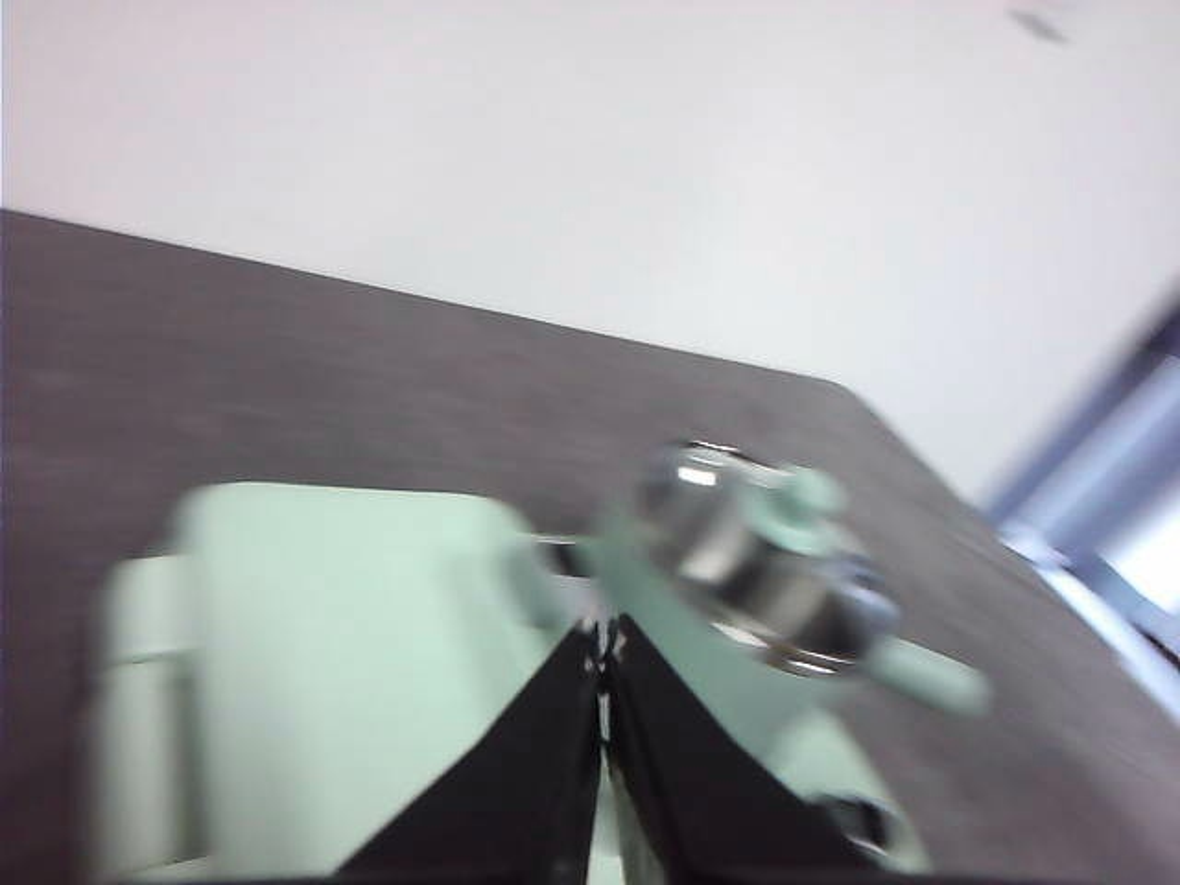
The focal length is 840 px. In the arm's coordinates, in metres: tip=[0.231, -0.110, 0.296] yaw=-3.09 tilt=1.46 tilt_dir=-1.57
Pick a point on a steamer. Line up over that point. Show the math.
Steamer: pixel (775, 563)
Where the gripper would land: below the picture
Gap right in the picture ≈ 0.137 m
Gap up in the picture ≈ 0.235 m
Picture right, in the arm's axes = (cos(yaw), sin(yaw)) = (cos(-3.09), sin(-3.09)) = (-0.999, -0.052)
Picture up, in the arm's axes = (-sin(yaw), cos(yaw)) = (0.052, -0.999)
Move = gap right · picture right + gap up · picture up = 0.137 · (-0.999, -0.052) + 0.235 · (0.052, -0.999) = (-0.125, -0.242) m
Goal = tip + move = (0.231, -0.110) + (-0.125, -0.242) = (0.106, -0.352) m
Distance to move = √((-0.125)² + (-0.242)²) = 0.272 m
Lined up before the move (within 0.02 m)? 0.272 ≥ 0.02, so no
